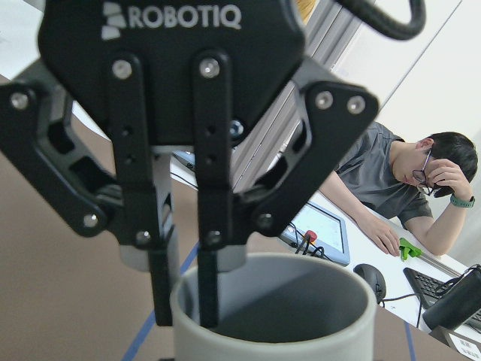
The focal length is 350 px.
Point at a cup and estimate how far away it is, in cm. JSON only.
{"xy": [289, 307], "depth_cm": 17.3}
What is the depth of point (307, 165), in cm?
11.7
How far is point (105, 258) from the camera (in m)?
0.445
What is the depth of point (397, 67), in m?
2.190
